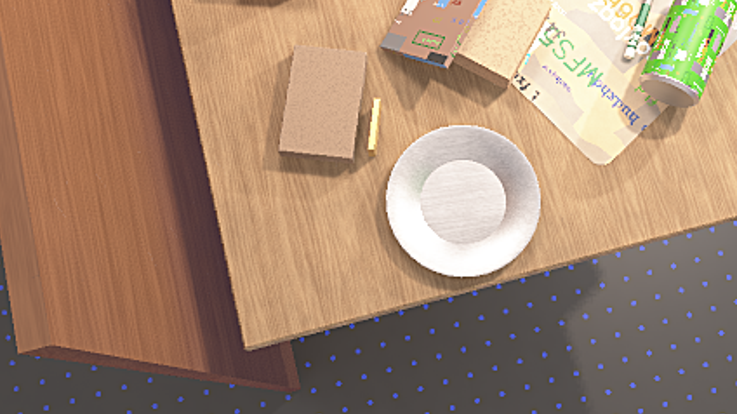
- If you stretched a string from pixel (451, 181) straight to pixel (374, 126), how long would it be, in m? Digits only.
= 0.10
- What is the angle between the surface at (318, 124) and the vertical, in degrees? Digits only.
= 90
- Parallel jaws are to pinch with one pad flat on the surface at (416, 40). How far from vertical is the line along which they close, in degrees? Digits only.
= 33
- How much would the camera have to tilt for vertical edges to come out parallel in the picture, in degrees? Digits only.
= 78
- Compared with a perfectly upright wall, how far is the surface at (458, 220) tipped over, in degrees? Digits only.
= 90
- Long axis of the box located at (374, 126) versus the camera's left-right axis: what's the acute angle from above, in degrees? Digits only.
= 83
